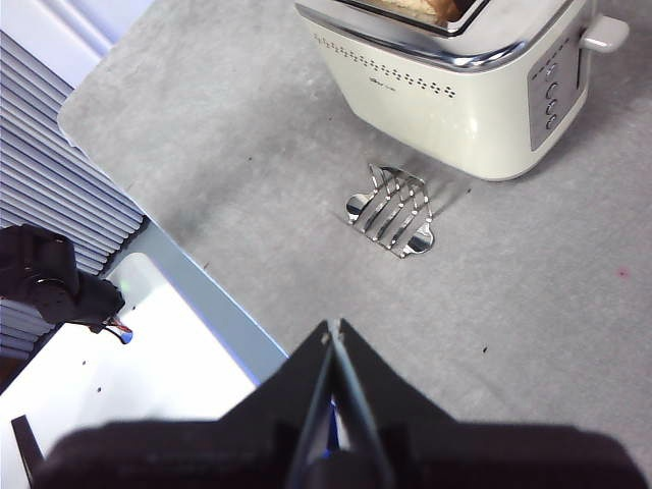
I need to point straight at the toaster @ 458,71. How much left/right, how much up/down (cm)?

Right by 8.9 centimetres; up by 6.7 centimetres

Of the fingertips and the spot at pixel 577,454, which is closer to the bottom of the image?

The spot at pixel 577,454

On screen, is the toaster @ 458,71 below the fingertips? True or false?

False

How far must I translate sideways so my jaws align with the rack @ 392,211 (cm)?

Right by 6.4 centimetres

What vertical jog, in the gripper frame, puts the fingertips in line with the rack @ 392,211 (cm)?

Down by 7.7 centimetres

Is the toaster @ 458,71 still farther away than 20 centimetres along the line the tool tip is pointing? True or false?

True

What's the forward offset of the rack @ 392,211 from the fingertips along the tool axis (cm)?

37.5 centimetres

